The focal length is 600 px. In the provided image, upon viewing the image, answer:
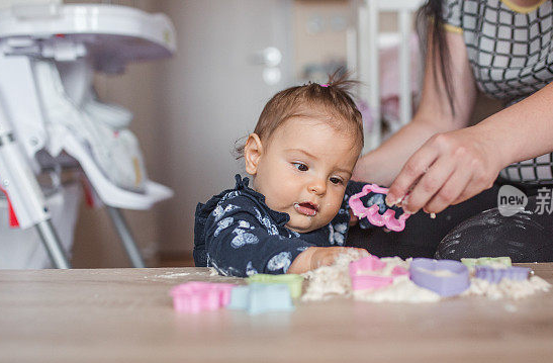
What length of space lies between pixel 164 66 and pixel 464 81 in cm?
266

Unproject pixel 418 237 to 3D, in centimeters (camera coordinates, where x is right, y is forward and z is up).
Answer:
(25, 105, -10)

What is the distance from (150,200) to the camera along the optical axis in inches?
64.9

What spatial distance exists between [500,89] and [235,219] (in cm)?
65

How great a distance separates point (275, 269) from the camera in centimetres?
71

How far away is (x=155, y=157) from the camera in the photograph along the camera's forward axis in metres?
3.58

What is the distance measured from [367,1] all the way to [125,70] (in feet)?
2.90

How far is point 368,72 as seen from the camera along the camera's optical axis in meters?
2.24

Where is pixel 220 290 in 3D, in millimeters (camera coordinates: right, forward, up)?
(-52, 567, -102)

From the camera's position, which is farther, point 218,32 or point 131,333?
point 218,32

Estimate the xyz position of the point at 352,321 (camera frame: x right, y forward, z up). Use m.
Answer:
(0.06, 0.49, -0.11)

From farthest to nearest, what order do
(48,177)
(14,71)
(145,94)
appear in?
(145,94)
(48,177)
(14,71)

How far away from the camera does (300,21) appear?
3707mm

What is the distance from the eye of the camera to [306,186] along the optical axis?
937 mm

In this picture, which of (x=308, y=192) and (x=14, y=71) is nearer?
(x=308, y=192)

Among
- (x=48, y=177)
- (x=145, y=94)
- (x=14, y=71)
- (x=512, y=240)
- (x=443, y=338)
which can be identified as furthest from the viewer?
(x=145, y=94)

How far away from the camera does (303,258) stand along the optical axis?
0.72 metres

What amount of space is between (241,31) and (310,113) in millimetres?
2847

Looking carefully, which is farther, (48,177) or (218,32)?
(218,32)

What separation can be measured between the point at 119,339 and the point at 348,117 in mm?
611

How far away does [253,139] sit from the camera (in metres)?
1.01

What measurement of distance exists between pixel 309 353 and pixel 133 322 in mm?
172

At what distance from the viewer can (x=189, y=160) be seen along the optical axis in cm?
373
